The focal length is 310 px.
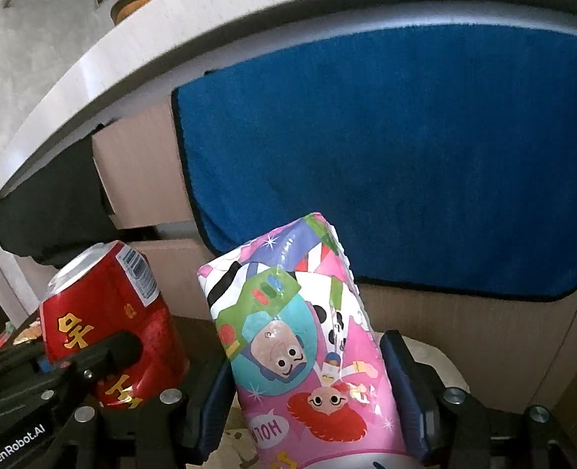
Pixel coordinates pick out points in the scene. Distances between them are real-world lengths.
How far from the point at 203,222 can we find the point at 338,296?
20.4 cm

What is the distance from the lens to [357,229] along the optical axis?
8.94 inches

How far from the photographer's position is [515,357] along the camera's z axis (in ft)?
0.772

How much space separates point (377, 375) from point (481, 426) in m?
0.038

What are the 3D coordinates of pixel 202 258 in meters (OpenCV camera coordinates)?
(-0.093, 0.026, 0.324)

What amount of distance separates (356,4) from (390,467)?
23.5 cm

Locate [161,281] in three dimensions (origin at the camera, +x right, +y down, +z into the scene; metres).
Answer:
(-0.168, 0.059, 0.378)

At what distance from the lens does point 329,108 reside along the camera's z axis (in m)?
0.191

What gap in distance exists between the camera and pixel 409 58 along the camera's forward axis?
0.155 meters

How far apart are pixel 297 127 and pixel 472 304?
0.206 metres

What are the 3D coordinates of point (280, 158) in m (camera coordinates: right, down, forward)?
(-0.006, -0.056, 0.221)

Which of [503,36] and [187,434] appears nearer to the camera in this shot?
[187,434]

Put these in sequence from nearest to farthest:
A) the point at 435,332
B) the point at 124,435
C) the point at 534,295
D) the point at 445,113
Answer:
the point at 124,435 < the point at 445,113 < the point at 534,295 < the point at 435,332

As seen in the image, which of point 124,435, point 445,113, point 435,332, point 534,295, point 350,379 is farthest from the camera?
point 435,332

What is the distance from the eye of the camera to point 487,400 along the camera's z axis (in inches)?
10.91

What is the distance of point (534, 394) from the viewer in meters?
0.248

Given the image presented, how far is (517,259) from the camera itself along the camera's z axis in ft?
0.606

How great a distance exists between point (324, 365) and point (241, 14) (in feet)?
0.654

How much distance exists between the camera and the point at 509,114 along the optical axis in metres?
0.144

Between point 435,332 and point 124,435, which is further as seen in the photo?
point 435,332

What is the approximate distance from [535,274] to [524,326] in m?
0.070

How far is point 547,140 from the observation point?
0.138m

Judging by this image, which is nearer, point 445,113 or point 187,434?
point 187,434
